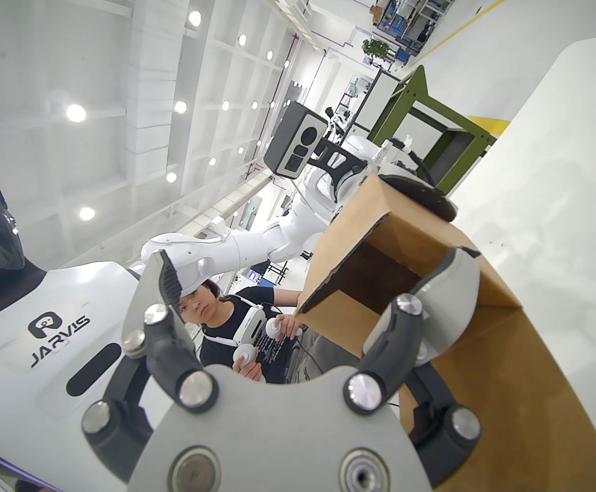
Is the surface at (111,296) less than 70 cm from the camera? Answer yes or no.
Yes
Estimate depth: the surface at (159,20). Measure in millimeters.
2927 mm
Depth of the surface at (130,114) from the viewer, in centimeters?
339.6 cm
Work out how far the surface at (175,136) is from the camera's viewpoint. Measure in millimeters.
4173 mm
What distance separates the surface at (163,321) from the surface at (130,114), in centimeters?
464.1 cm
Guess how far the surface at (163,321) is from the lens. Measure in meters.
0.073 m
